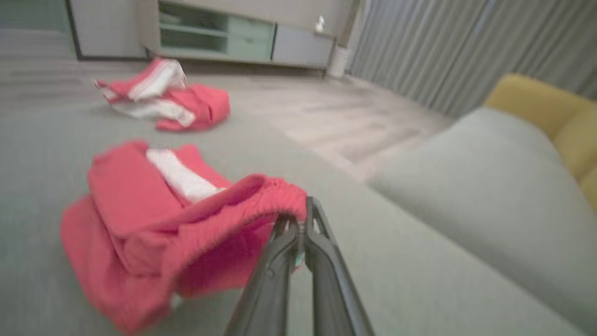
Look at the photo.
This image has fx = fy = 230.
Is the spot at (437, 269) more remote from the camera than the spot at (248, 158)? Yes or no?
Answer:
No
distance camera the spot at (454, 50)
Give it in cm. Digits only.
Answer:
280.7
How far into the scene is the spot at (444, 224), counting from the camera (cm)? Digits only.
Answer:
45.4
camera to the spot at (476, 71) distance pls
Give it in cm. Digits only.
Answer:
273.1
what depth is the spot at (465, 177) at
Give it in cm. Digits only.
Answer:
56.4
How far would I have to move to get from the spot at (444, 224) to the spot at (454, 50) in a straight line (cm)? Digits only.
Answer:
339.0
